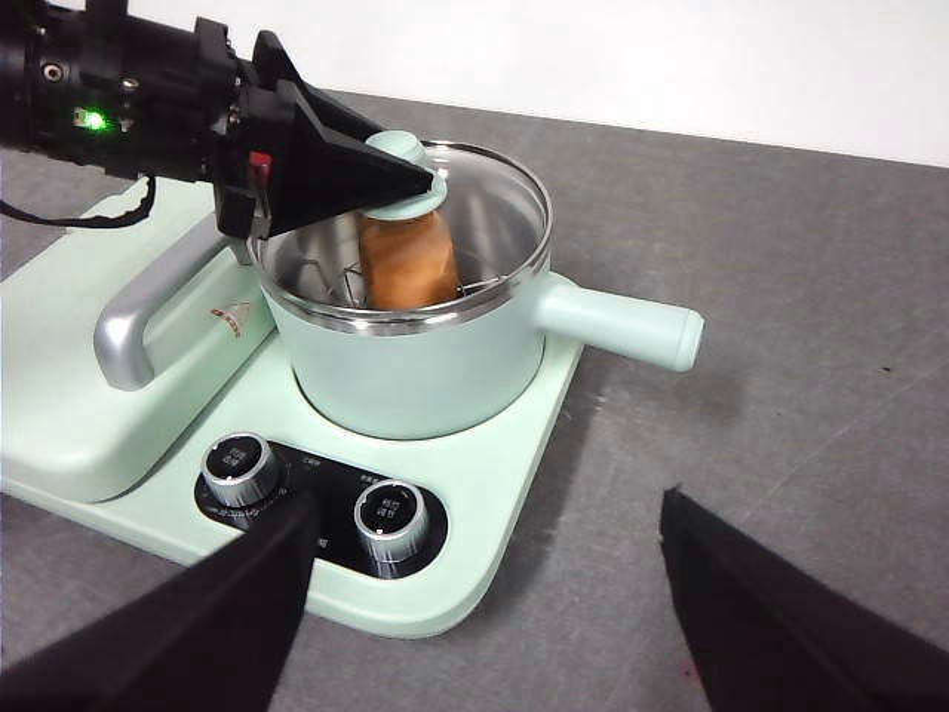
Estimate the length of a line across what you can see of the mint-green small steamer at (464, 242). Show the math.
Actual span ≈ 15.8 cm
Edges: (438, 143), (508, 404)
Span in the image = √((508 − 438)² + (404 − 143)²) = 270 px
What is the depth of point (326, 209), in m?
0.31
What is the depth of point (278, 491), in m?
0.34
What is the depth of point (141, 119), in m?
0.26
